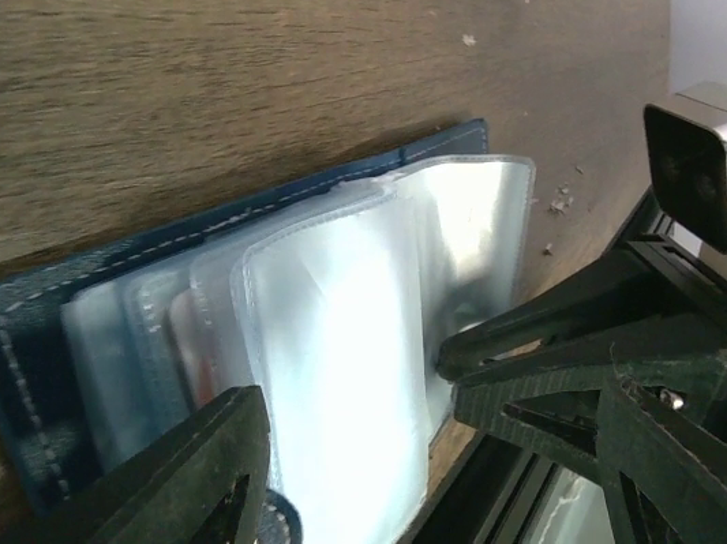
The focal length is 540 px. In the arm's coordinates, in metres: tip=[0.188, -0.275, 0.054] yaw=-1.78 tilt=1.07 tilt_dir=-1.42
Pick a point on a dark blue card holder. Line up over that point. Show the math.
Dark blue card holder: pixel (37, 411)
Spot straight below the gripper: (320, 385)
Offset right in the picture ≈ -0.042 m
Offset up in the picture ≈ 0.007 m (measured in the arm's xy plane; from this camera angle, the point appears below the landing spot)
Picture right, in the arm's axes = (cos(yaw), sin(yaw)) = (cos(-1.78), sin(-1.78)) = (-0.208, -0.978)
Picture up, in the arm's axes = (-sin(yaw), cos(yaw)) = (0.978, -0.208)
Move = offset right × picture right + offset up × picture up = -0.042 × (-0.208, -0.978) + 0.007 × (0.978, -0.208) = (0.016, 0.040) m
Target = tip + move = (0.188, -0.275) + (0.016, 0.040) = (0.204, -0.235) m
Distance to move = √(0.016² + 0.040²) = 0.043 m
Lined up before the move (within 0.02 m)? 0.043 ≥ 0.02, so no
